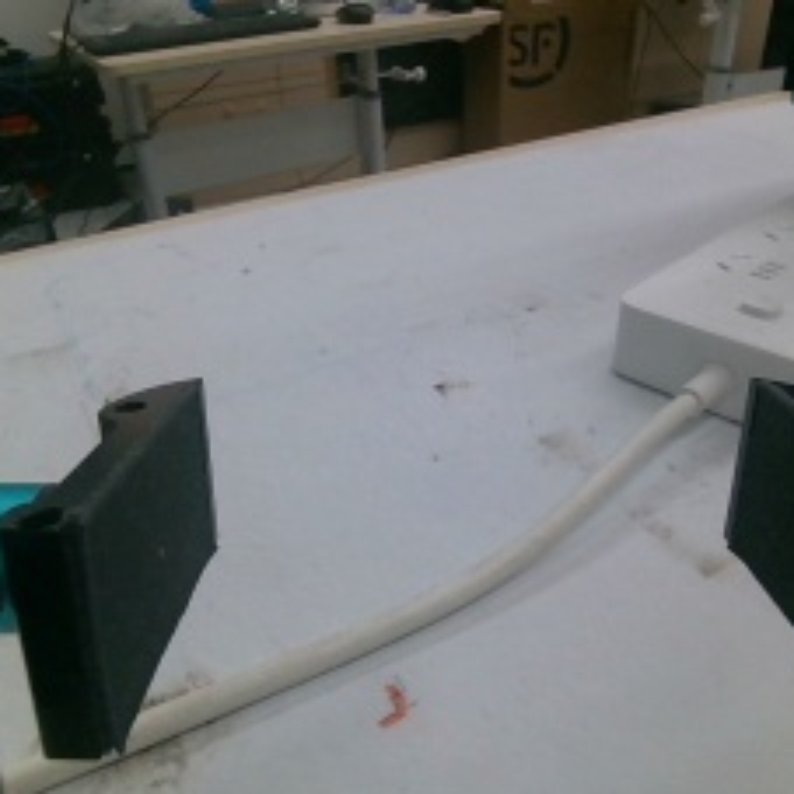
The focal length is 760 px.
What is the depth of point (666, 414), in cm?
24.2
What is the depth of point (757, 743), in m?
0.163
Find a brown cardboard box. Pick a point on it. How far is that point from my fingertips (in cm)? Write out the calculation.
Where the fingertips would meet: pixel (470, 469), depth ~ 11.4 cm
Brown cardboard box: pixel (547, 61), depth ~ 248.7 cm
Ahead = object depth - fingertip depth = 248.7 - 11.4 = 237.3 cm
Right of the fingertips ~ 45.4 cm
Down from the fingertips ~ -118.5 cm
Total distance = sqrt(ahead**2 + right**2 + down**2) = sqrt(237.3**2 + 45.4**2 + (-118.5)**2) = 269.1 cm
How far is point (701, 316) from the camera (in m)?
0.259
